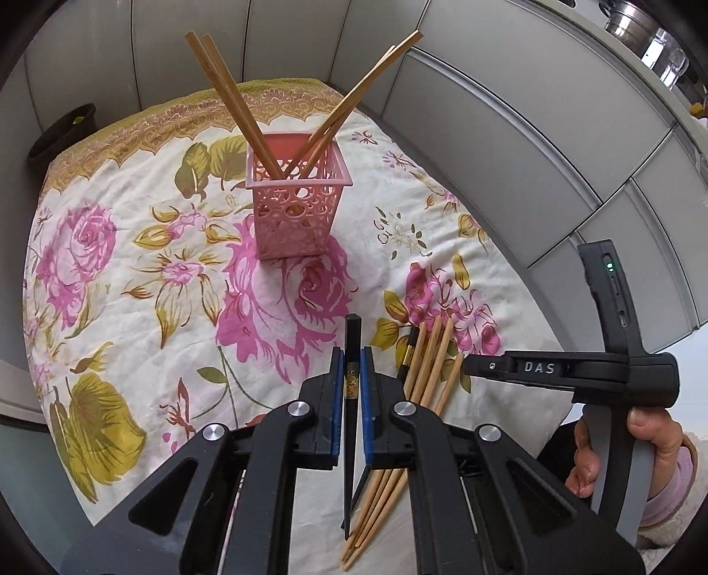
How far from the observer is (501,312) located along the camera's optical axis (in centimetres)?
29.9

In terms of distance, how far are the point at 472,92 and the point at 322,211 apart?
2.241 feet

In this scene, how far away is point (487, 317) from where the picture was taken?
0.291m

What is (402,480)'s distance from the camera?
19.0 centimetres

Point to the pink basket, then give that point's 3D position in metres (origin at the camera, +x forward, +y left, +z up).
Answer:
(295, 212), at (0.209, 0.047, 0.061)

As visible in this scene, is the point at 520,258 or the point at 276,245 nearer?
the point at 276,245

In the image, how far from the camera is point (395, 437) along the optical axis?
0.066 m

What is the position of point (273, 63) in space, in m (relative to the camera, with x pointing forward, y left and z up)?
(0.757, 0.315, 0.883)

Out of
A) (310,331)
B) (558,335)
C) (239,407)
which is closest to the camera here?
(239,407)

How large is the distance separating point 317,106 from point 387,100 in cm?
55.9

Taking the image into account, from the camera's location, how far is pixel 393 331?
25.5cm

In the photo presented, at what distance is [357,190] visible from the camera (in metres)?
0.333

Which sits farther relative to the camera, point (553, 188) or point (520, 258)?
point (520, 258)

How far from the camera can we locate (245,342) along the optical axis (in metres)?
0.218

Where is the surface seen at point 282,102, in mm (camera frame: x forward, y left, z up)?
(399, 129, 339)

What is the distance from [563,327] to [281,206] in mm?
836

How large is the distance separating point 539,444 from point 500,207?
65.1 centimetres

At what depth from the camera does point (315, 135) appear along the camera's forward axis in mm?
208
